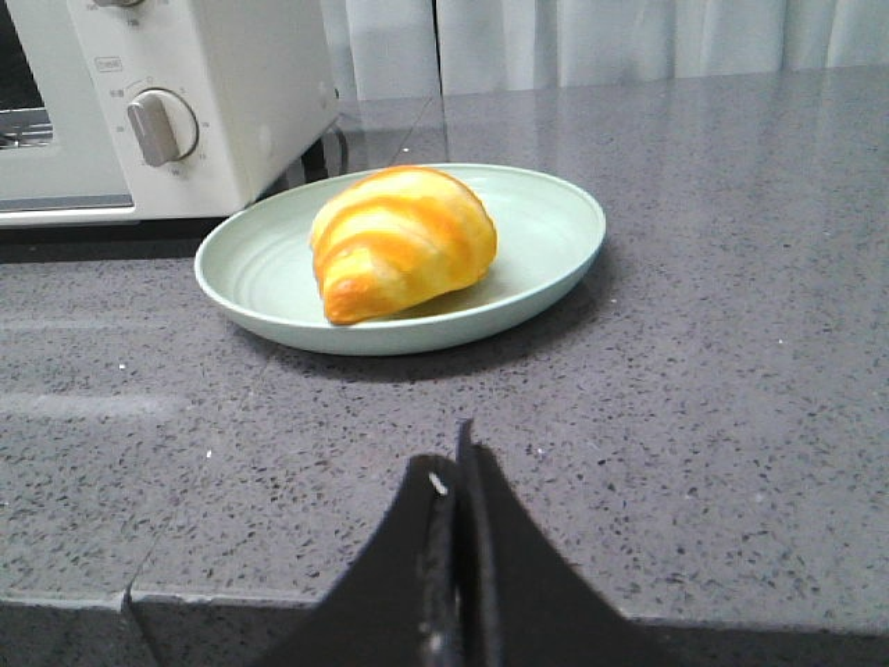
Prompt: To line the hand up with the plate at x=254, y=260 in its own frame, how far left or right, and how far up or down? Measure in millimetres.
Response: left: 102, then down: 27

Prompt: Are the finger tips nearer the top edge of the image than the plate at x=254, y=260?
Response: no

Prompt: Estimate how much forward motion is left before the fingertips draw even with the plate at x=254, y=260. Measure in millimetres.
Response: 248

